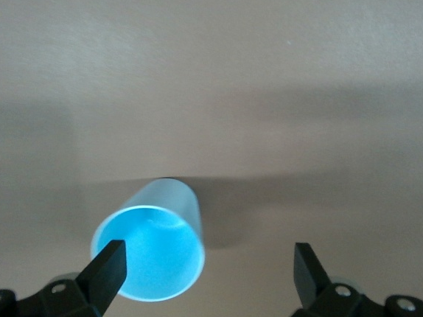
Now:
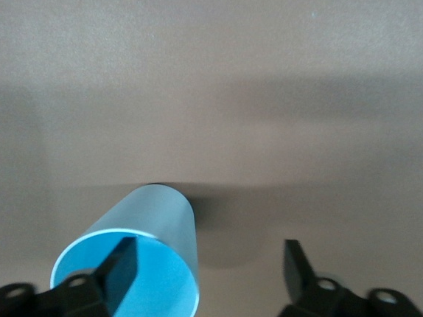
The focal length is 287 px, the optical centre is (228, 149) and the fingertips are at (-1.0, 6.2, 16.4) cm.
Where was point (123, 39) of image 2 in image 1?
[140, 63]
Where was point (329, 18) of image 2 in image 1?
[326, 35]
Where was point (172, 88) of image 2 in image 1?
[180, 101]
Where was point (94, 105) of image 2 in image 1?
[117, 115]
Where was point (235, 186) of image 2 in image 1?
[237, 178]
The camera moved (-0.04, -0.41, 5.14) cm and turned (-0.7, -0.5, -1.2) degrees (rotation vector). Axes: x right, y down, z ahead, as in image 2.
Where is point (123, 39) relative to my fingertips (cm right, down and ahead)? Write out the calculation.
Match in image 1: (140, 63)
Lens distortion: small
Without the rotation = (140, 63) rotated by (0.7, 0.5, 1.2) degrees = (144, 58)
Disparity in x = 144 - 123 = 21 px
Pixels from centre = 144 - 228 = -84 px
Depth = (focal length × move right - pixels from centre × move ahead) / disparity = (287 × (-0.04) - (-84) × 5.14) / 21 = (-11.48 - (-431.76)) / 21 = 420.28 / 21 = 20.0 cm
Right of the camera ≈ -7.4 cm
Down from the camera ≈ -7.8 cm
From the fingertips = (right, down, depth) - fingertips = (-7.4, -7.8, 20.0) - (-1.0, 6.2, 16.4) = (-6.4, -14.0, 3.6) cm
Between the fingers? no
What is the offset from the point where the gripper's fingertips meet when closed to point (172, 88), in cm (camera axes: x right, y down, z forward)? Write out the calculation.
Match in image 1: (180, 101)
Lens distortion: small, but the parallax is too slight for a reliable depth
Depth by eye ≈ 20.0 cm
Right of the camera = (x - centre x) × depth / focal length = (172 - 228) × 20.0 / 287 = -3.9 cm
Down from the camera = (y - centre y) × depth / focal length = (88 - 149) × 20.0 / 287 = -4.3 cm
From the fingertips = (right, down, depth) - fingertips = (-3.9, -4.3, 20.0) - (-1.0, 6.2, 16.4) = (-2.9, -10.5, 3.6) cm
Between the fingers? no
